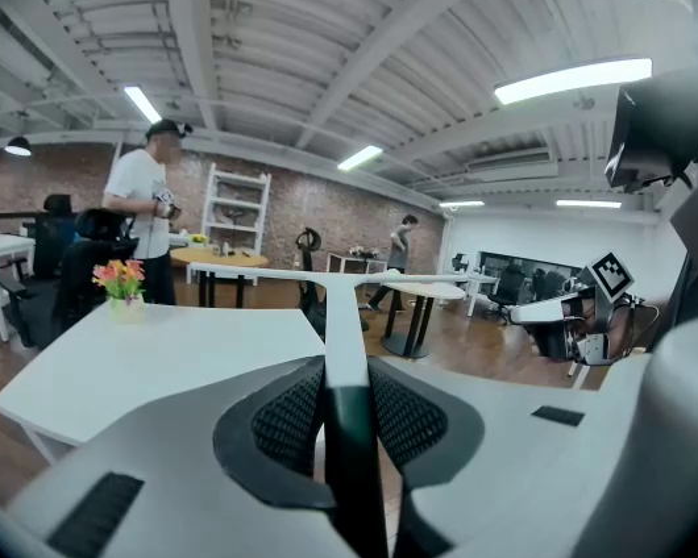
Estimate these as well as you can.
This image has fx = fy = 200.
What's the depth to pixel (191, 221)?
1. 10 ft
2. 29 ft
3. 17 ft
1.
If I drew a straight line from the handle seen at (349, 369) to pixel (281, 244), how long would it be?
1. 14 ft
2. 25 ft
3. 8 ft
1.
farther from camera: pixel (307, 288) than pixel (281, 244)?
1. No
2. Yes
1.
Which is at a greater distance from the camera, the handle seen at (349, 369) or pixel (319, 167)?
1. the handle seen at (349, 369)
2. pixel (319, 167)
2.
How far into the scene is pixel (361, 99), counting from the camera?
1. 26 ft
2. 7 ft
3. 13 ft
4. 51 ft
2.
